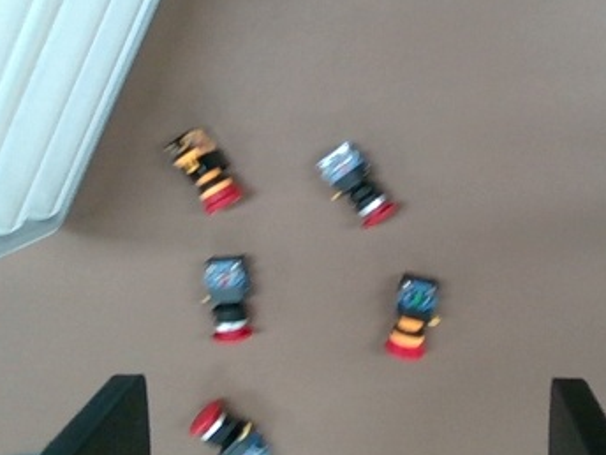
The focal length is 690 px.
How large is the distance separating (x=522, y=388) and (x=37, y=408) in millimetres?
482

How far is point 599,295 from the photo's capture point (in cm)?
64.1

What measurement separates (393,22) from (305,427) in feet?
1.333

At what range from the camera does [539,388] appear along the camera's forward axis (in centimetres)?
66.9

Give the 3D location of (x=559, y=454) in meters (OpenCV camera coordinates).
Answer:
(0.053, 0.047, 0.139)

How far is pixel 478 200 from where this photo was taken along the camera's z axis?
2.089 ft

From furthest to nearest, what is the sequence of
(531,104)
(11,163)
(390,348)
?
(390,348), (531,104), (11,163)

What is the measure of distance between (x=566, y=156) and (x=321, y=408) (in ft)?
1.129

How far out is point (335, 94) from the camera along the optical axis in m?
0.632

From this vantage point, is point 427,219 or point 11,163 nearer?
point 11,163

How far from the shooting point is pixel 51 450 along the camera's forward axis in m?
0.130

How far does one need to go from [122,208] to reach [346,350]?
255 mm

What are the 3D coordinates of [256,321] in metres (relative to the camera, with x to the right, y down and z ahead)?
(-0.043, 0.090, 0.690)

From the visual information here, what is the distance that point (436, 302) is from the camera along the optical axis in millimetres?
640

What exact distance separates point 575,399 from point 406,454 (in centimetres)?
59.9

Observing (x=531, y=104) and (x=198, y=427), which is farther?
(x=198, y=427)

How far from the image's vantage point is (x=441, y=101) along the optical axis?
0.621 m

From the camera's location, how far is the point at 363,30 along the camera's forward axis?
2.023 feet

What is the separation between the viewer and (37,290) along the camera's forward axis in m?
0.710

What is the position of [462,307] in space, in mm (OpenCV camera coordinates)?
(156, 78, 661)

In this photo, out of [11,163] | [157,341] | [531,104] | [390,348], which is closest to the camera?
[11,163]

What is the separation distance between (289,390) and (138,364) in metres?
0.152
